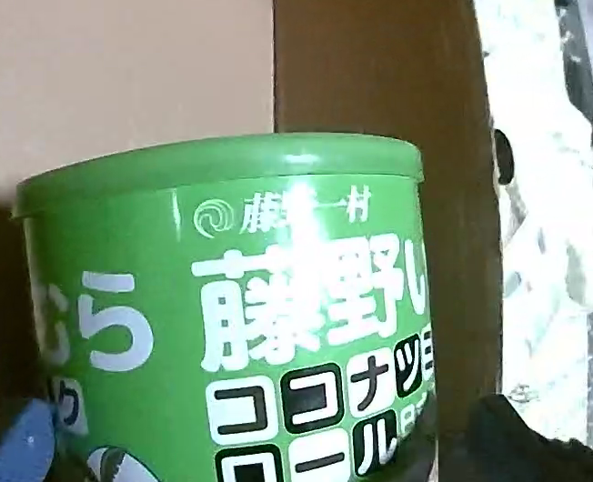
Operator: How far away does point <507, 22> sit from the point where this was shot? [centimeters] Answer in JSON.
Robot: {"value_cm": 43.5}
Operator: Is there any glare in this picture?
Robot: Yes, bright glare on the container.
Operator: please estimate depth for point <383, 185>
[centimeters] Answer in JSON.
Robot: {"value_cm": 10.7}
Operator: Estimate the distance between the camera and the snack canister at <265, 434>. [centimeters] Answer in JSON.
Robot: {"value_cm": 9.3}
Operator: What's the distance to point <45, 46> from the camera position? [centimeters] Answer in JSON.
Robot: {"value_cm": 15.6}
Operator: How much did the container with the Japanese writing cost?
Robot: Can't tell from the photo.
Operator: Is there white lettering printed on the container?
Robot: Yes, it has white lettering on it.
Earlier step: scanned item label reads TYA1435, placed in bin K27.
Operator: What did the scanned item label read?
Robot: TYA1435
